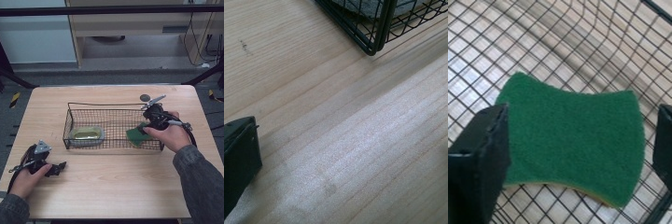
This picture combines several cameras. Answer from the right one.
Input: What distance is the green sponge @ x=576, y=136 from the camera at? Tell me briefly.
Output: Its depth is about 7.1 inches.
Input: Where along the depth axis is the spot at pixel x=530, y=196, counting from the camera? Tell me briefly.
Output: It's roughly 7.5 inches from the lens.
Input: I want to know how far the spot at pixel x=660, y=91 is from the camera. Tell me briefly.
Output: It's 8.8 inches away.
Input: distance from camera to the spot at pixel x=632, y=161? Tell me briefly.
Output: About 6.9 inches.
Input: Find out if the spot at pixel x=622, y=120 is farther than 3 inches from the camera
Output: Yep.
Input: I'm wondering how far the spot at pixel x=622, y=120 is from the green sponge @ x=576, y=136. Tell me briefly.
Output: They're about 1.2 inches apart.
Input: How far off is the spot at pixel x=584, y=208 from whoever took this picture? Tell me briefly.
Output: It's roughly 7.6 inches from the lens.
